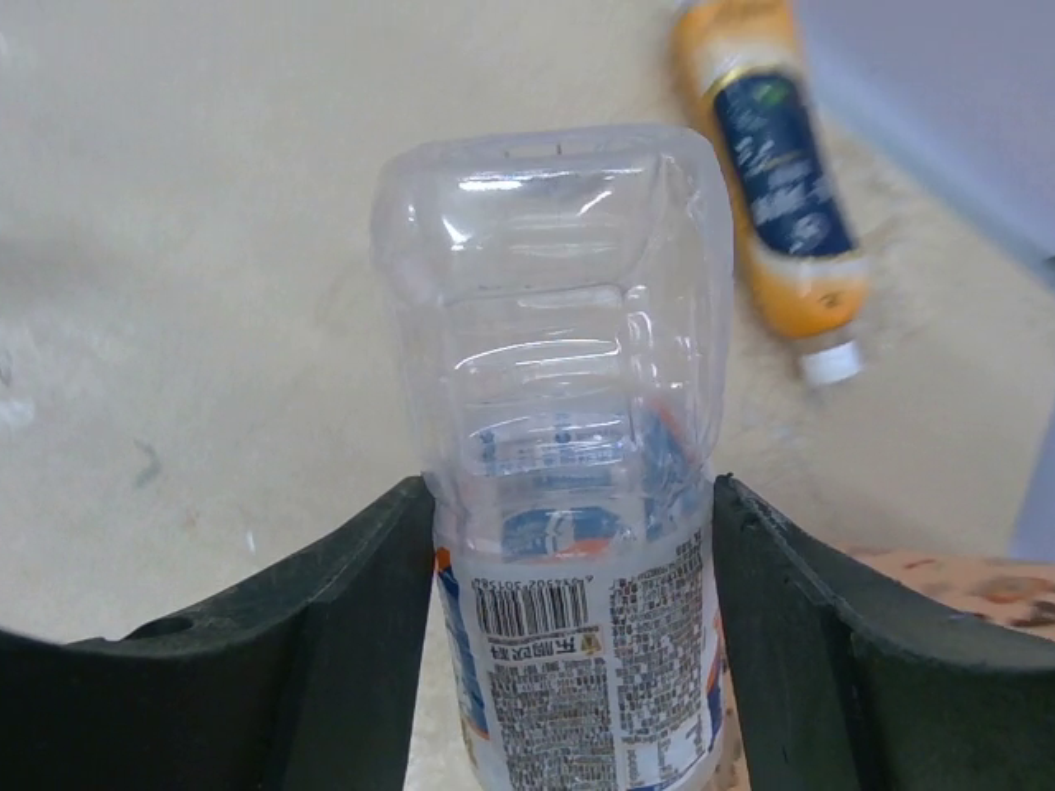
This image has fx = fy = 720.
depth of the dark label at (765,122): 36.8 cm
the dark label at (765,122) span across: 4.3 cm
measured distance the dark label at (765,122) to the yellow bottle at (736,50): 4.0 cm
